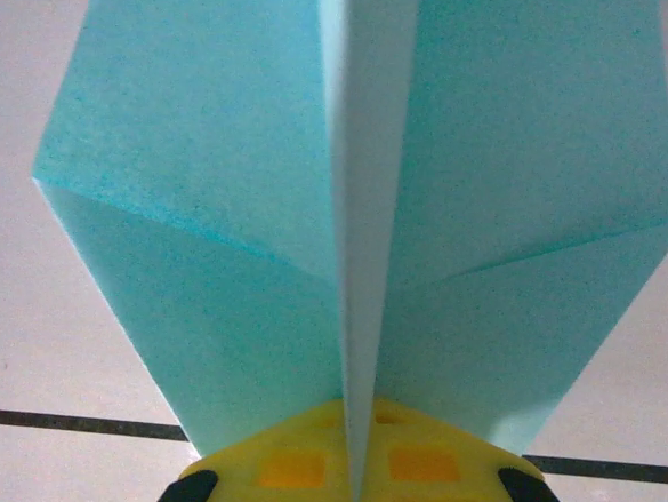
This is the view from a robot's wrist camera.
Q1. Which has more distance from the camera: the spot at <514, 443> or the spot at <490, 447>?
A1. the spot at <514, 443>

Q2. Which has more distance from the camera: the spot at <21, 462> or the spot at <596, 252>?
A2. the spot at <21, 462>

Q3. Calculate the distance from the spot at <324, 478> to the spot at <556, 256>. (in centimeters) A rough figure will do.
A3. 5 centimeters

Q4. Checking: how far is the spot at <220, 469> from my camera right now? (in centimeters) A rough figure will do.
A4. 6 centimeters

Q5. Less than 15 centimeters between the lens and the spot at <556, 256>?
A5. yep

Q6. Guess how far the spot at <324, 478> is from the lens. (in centimeters) A rough figure will do.
A6. 6 centimeters

Q7. What's the distance between the spot at <220, 469> and the spot at <21, 462>? (in centimeters) A rough figure will do.
A7. 8 centimeters

